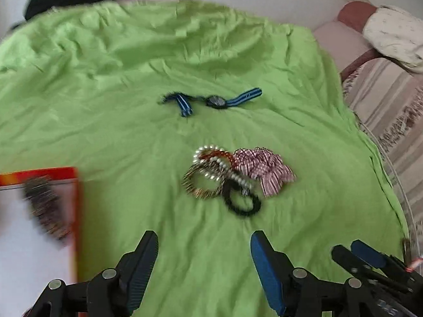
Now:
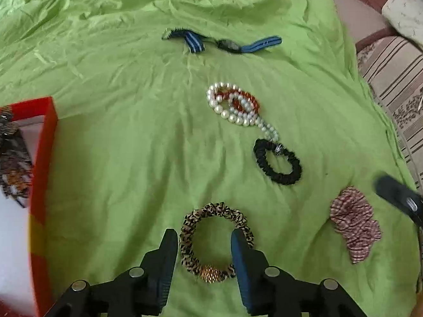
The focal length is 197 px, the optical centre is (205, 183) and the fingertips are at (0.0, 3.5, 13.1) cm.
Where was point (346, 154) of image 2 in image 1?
[321, 192]
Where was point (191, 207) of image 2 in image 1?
[179, 248]
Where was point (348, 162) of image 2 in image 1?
[321, 200]
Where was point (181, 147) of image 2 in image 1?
[172, 208]
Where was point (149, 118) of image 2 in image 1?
[149, 185]
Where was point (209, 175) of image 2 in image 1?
[192, 225]
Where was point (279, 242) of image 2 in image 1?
[242, 276]
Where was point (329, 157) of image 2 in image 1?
[301, 198]
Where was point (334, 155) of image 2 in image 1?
[307, 196]
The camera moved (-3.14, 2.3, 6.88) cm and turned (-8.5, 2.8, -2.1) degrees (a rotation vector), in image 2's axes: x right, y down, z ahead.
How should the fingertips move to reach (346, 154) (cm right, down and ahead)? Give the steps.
Same point in image 1: (321, 192)
Lens distortion: too large to triangulate
Estimated depth ~ 24.4 cm
Right of the camera ~ 21.8 cm
Down from the camera ~ -4.6 cm
From the fingertips = (right, down, depth) - fingertips = (21.8, -4.6, 24.4) - (0.0, 3.5, 13.1) = (21.8, -8.1, 11.3) cm
Is that point where the fingertips would close? no
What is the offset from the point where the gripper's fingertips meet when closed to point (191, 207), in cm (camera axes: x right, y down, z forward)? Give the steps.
Same point in image 1: (179, 248)
Lens distortion: small
With the camera's turn undone = (179, 248) rotated by (8.5, -2.8, 2.1) degrees = (168, 216)
Disparity in x = 168 - 191 = -23 px
Pixels from centre = 168 - 205 = -37 px
Depth = (focal length * move right - pixels from centre * move ahead) / disparity = (197 * (-3.14) - (-37) * 6.88) / (-23) = (-618.58 - (-254.56)) / (-23) = -364.02 / (-23) = 15.8 cm
Right of the camera = (x - centre x) * depth / focal length = (191 - 205) * 15.8 / 197 = -1.1 cm
Down from the camera = (y - centre y) * depth / focal length = (207 - 183) * 15.8 / 197 = 1.9 cm
From the fingertips = (right, down, depth) - fingertips = (-1.1, 1.9, 15.8) - (0.0, 3.5, 13.1) = (-1.1, -1.6, 2.7) cm
Is that point where the fingertips would close? no
